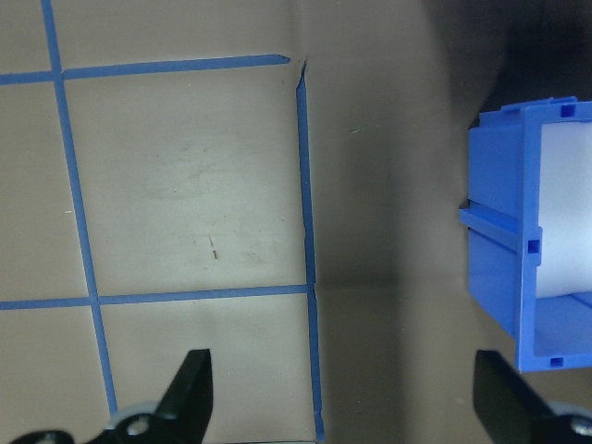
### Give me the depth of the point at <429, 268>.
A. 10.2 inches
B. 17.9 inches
B.

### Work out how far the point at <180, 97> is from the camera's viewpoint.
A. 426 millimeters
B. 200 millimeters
A.

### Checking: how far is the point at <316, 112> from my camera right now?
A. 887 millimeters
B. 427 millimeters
B.

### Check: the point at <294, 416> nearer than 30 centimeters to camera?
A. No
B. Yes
A.

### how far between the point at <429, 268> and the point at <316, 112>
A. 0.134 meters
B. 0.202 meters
B.

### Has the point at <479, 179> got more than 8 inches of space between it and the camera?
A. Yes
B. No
A.

